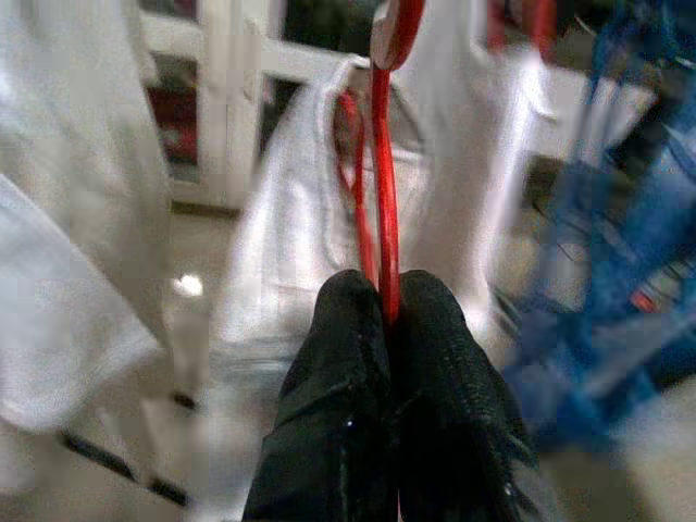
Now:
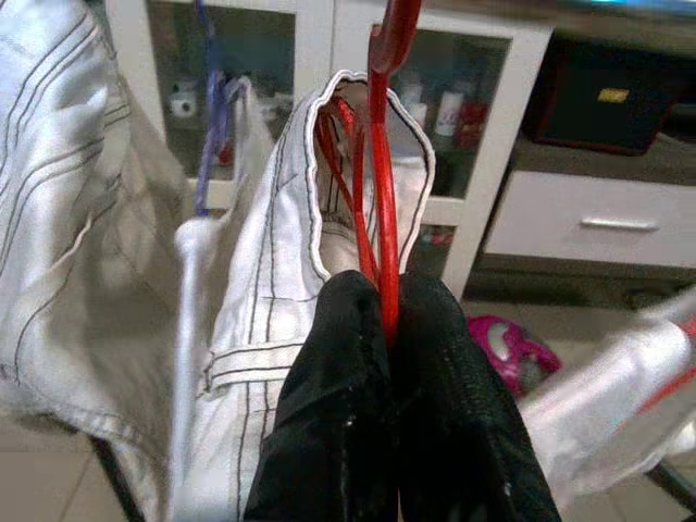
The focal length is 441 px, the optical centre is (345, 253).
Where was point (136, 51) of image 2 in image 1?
out of view
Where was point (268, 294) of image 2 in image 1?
moved
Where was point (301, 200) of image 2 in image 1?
moved
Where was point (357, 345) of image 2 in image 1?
on the gripper
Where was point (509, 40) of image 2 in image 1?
out of view
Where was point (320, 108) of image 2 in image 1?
moved
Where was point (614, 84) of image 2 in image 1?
out of view
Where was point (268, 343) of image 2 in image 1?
moved
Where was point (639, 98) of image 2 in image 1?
out of view
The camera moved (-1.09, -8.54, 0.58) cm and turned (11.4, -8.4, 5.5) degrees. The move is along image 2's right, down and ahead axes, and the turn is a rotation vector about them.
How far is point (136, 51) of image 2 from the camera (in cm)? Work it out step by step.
In image 1: out of view, so can't triangulate
Depth ~ 75.4 cm
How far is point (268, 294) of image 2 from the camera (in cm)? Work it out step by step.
In image 1: it moved, so can't triangulate
Depth ~ 13.0 cm
